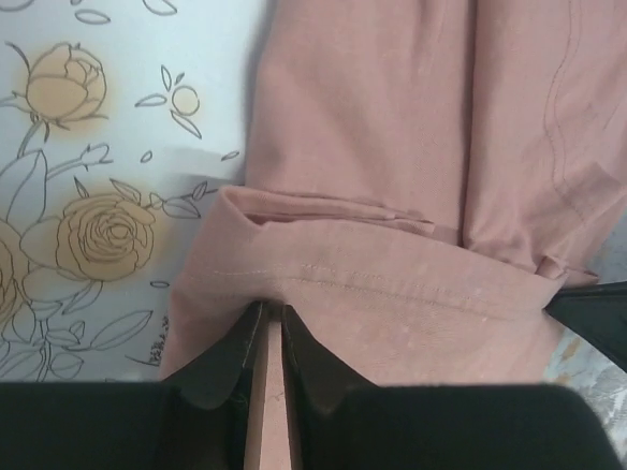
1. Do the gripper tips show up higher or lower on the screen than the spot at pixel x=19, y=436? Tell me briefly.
In the picture, the gripper tips appear higher than the spot at pixel x=19, y=436.
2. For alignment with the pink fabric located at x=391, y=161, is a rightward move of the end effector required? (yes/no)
Yes.
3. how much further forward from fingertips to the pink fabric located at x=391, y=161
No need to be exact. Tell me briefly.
43 millimetres more.
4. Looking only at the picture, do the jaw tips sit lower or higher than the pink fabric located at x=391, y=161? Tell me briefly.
The jaw tips are lower in the picture.
